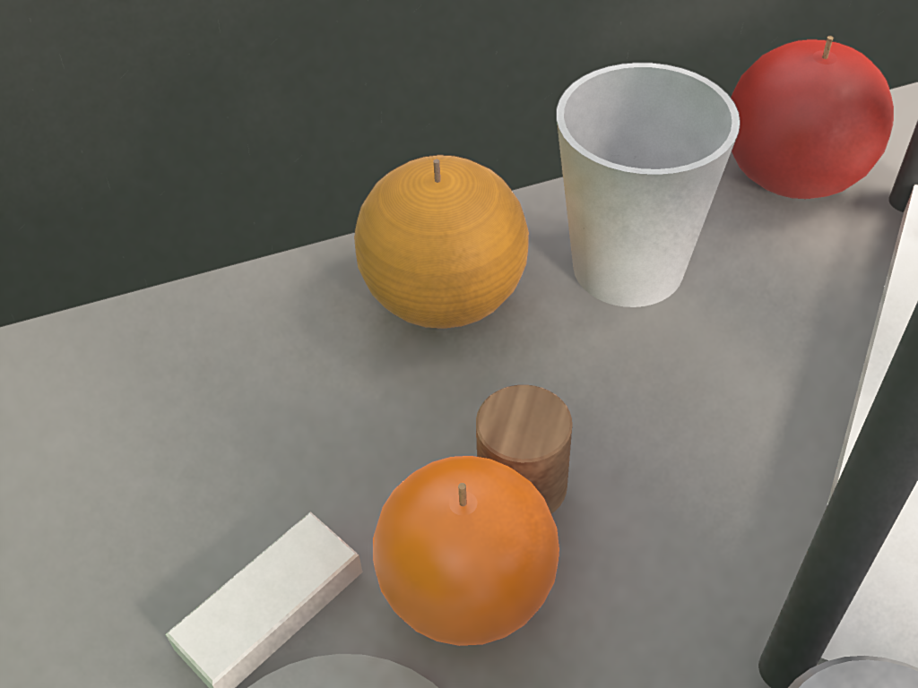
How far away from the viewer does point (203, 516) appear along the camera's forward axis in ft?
1.325

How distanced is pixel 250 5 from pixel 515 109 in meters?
0.235

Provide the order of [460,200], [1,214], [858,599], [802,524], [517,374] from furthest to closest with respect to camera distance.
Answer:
[1,214]
[517,374]
[460,200]
[802,524]
[858,599]

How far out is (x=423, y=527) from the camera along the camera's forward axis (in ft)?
1.090

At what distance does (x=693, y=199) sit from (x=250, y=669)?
24.5 cm

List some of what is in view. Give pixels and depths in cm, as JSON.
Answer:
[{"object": "cylinder", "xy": [528, 437], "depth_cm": 37.1}]

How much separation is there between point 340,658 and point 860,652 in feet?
0.573

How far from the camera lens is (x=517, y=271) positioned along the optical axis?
1.431ft

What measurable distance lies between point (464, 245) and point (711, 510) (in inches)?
5.57

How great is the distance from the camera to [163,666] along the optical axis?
364mm

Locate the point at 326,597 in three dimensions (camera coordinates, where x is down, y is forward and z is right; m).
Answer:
(0.092, 0.374, -0.048)

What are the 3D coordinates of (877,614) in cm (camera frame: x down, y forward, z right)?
(9.2, 34.9, 14.1)

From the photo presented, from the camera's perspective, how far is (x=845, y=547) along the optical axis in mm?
278

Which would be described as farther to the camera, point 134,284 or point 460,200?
point 134,284

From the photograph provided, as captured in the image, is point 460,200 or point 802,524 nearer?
point 802,524

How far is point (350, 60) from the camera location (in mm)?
743

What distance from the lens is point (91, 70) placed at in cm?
68.1

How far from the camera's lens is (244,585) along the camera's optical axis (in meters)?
0.367
